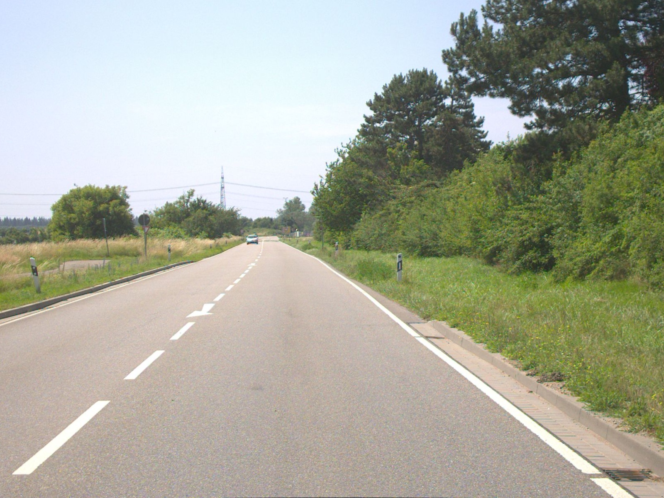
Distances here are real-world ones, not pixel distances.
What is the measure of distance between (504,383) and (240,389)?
273 centimetres

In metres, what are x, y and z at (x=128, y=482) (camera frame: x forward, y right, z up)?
(8.79, -1.26, -1.43)

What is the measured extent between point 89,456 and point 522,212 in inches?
1321

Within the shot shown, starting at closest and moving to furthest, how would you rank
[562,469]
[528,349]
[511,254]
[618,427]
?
[562,469] < [618,427] < [528,349] < [511,254]

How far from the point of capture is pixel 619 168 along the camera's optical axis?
113ft

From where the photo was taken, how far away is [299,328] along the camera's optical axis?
23.2 meters

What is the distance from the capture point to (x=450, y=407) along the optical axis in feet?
40.9

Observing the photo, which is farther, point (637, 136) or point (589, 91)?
point (589, 91)

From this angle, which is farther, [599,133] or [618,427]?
[599,133]

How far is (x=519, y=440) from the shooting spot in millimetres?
10603

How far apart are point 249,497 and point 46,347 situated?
42.1 ft

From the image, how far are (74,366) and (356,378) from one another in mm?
3921

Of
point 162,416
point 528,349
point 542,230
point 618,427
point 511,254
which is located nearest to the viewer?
point 618,427

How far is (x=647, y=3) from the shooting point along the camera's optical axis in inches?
1597

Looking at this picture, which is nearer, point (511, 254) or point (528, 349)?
point (528, 349)

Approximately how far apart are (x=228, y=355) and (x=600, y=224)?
58.9 feet

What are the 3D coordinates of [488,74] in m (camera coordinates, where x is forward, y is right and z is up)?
(42.66, 4.69, 5.19)

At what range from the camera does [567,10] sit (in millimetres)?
45011

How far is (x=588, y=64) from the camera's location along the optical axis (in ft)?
135

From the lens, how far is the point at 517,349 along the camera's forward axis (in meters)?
16.8

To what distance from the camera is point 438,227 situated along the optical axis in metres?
65.8

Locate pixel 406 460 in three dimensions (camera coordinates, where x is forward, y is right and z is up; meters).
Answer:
(9.68, 0.51, -1.43)

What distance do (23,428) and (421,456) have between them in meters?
3.61
